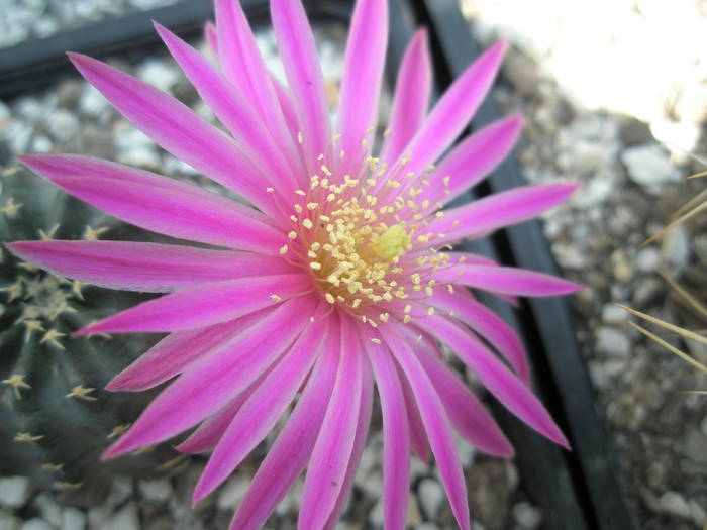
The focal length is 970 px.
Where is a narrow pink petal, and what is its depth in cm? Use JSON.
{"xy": [142, 263], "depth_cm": 8.5}
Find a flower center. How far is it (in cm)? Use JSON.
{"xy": [364, 235], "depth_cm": 10.4}
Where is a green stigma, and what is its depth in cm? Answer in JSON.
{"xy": [391, 243], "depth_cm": 10.0}
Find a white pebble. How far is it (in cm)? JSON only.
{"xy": [648, 167], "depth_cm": 14.3}
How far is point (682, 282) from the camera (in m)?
0.137
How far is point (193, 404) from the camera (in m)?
0.085
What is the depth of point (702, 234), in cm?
14.0
